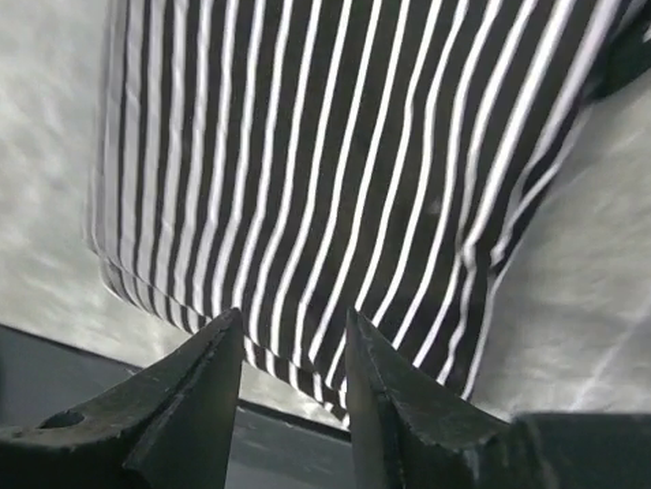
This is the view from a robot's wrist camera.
Guess how far pixel x=369, y=452 is from the lens.
8.8 centimeters.
Looking at this photo, what's the depth of pixel x=587, y=369?
18.0 centimeters.
what is distance of pixel x=86, y=267 to the camera
30.2 centimeters.
Depth of pixel x=283, y=418 from the viewer?
25.4 centimeters.
Please tell me the depth of pixel x=90, y=6 as seen from the camera.
25.2 centimeters.
Which has more distance from the camera: pixel x=486, y=197 or pixel x=232, y=77?
Pixel x=232, y=77.
